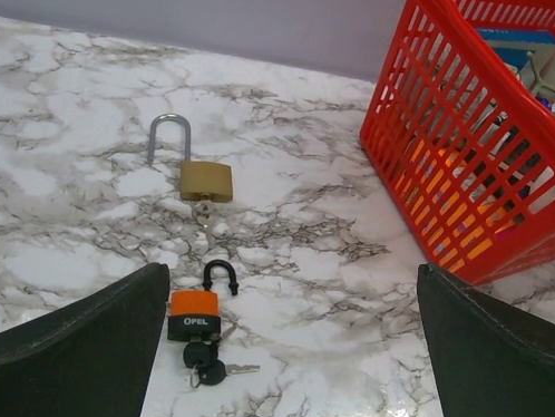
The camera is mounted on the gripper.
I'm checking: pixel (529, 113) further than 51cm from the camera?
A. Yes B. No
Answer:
B.
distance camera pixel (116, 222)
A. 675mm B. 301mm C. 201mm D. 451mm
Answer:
D.
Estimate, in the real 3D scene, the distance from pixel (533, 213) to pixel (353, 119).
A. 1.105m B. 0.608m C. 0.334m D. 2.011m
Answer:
C.
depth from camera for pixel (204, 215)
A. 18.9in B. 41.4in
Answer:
A.
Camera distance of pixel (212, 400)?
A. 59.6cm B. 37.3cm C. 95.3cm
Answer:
B.
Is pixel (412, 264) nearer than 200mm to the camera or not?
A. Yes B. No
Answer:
B.
